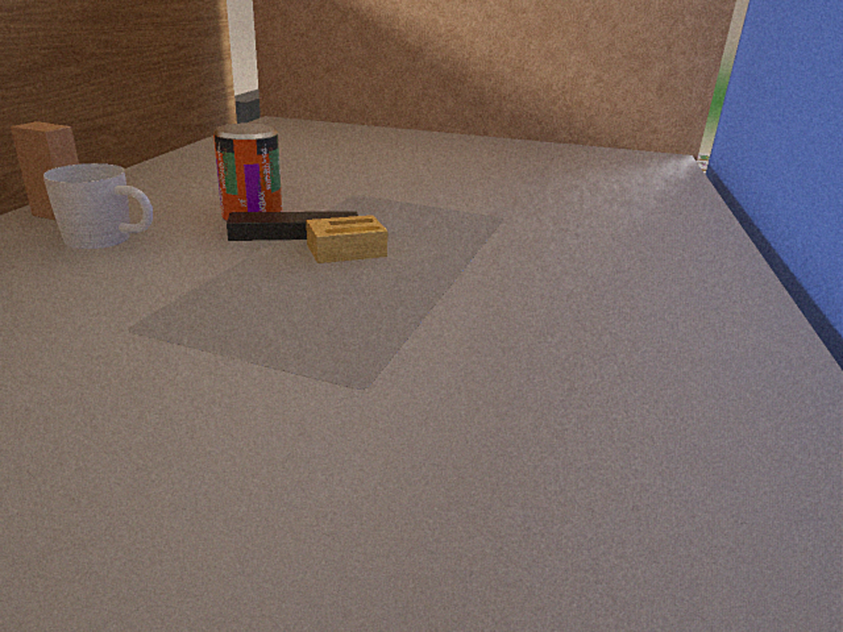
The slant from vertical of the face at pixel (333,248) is 0 deg.
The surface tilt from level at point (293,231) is 90 deg.
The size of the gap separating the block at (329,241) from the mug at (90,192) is 6 inches.
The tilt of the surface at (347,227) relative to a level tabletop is 1 deg.
